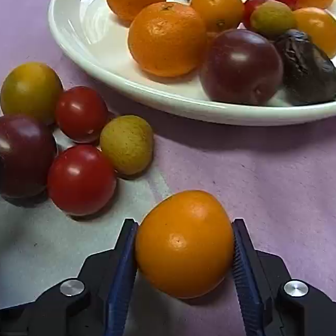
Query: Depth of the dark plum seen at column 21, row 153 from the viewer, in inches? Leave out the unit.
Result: 4.7
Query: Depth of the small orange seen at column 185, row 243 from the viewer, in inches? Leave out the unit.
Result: 3.8
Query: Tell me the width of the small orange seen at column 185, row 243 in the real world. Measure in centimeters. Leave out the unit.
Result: 3.3
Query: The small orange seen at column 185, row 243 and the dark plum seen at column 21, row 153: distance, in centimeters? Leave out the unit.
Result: 7.7
